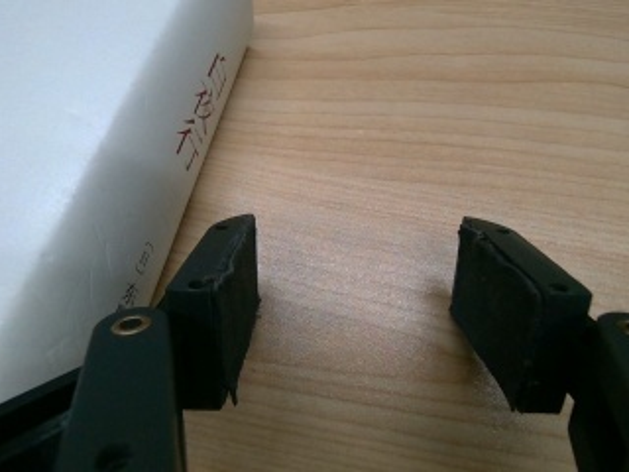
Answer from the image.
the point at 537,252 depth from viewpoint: 7.7 cm
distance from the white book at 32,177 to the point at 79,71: 3.0 cm
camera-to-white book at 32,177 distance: 8.2 cm
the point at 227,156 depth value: 13.3 cm
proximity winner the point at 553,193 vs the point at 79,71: The point at 79,71
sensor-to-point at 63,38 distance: 10.2 cm
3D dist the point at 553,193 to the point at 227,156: 9.9 cm
